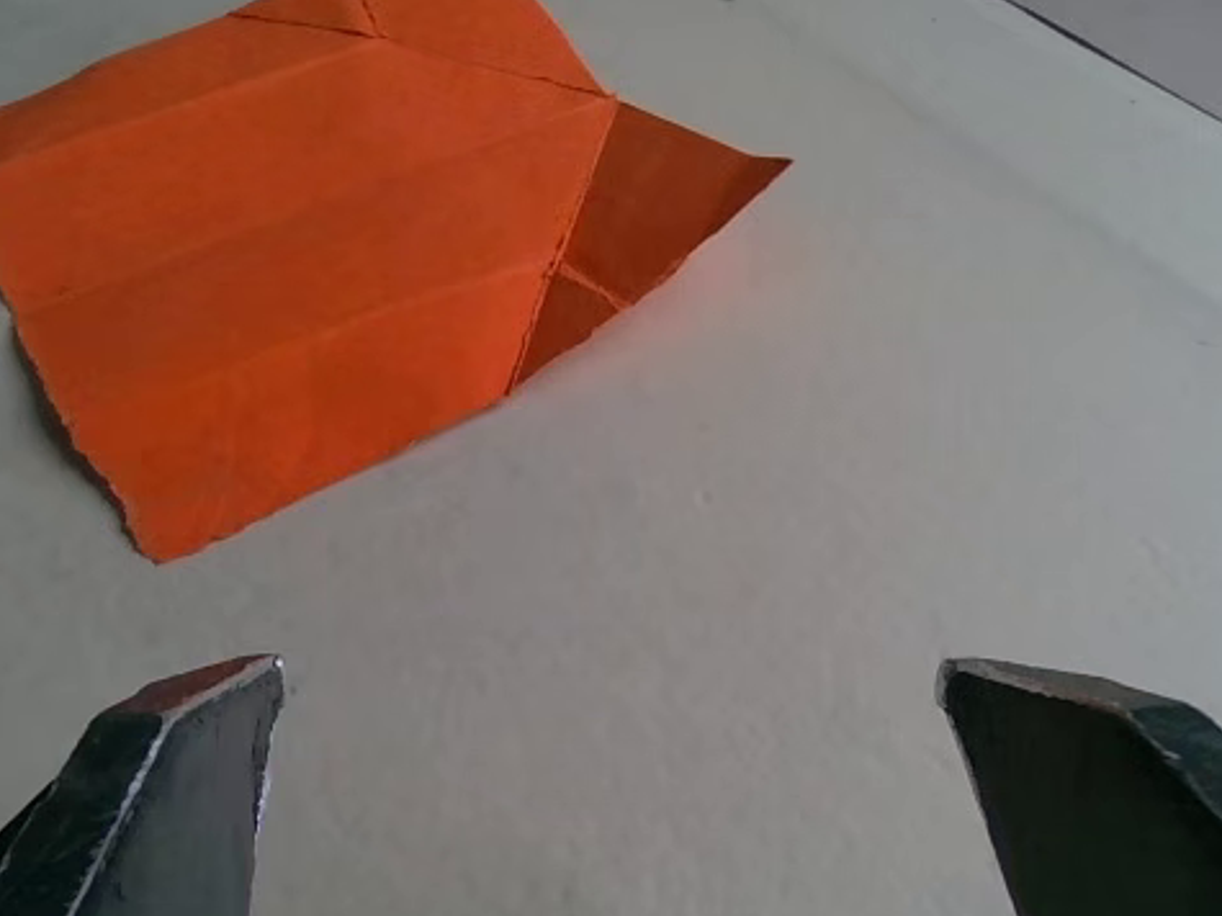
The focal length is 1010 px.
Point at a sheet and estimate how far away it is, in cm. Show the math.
Location: (325, 212)
Opposite edges: (27, 359), (593, 76)
Span in pixels = sqrt((593 - 27)^2 + (359 - 76)^2) = 633 px
Physical span: about 14.4 cm
Distance from the camera = focal length * physical span / span in pixels = 1010 * 14.4 / 633 = 23.0 cm
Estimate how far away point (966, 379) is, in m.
0.199
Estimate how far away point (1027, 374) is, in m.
0.201
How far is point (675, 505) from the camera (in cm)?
18.2
